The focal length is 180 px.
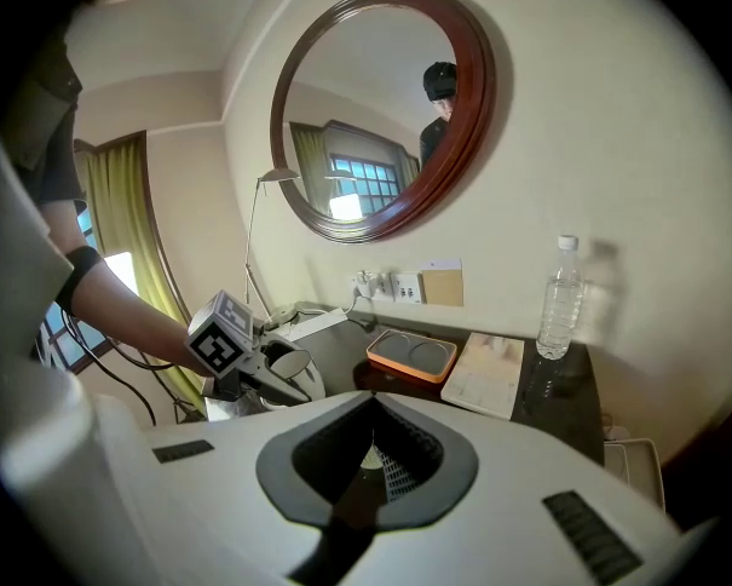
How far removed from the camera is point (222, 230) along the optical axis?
109.9cm

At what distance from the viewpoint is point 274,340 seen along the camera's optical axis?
11.70 inches

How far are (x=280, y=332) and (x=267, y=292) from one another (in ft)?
2.89

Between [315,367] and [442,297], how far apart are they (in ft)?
1.10

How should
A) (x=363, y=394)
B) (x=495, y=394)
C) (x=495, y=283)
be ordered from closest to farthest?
(x=363, y=394), (x=495, y=394), (x=495, y=283)

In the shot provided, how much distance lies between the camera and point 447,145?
0.27 meters

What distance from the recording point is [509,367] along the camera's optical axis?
249 millimetres

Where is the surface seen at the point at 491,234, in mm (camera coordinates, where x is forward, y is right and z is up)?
(304, 246, 118)

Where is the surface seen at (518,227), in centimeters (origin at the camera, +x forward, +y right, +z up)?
(26.5, 28.0, 12.5)

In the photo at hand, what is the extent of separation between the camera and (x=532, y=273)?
10.77 inches

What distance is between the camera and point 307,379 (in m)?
0.26

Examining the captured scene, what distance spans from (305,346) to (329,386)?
20.6 centimetres

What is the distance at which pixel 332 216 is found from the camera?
0.57 metres

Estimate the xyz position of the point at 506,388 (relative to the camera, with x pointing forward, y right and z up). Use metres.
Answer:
(0.220, 0.219, -0.149)

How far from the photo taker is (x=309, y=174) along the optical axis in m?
0.57

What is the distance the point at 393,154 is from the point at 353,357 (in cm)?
49.0

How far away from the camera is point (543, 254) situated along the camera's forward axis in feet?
0.82

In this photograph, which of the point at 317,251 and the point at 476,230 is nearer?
the point at 476,230

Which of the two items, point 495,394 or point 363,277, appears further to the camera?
point 363,277

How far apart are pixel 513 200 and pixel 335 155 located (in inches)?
18.74

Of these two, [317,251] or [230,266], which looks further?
[230,266]

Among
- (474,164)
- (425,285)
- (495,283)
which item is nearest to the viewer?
(474,164)
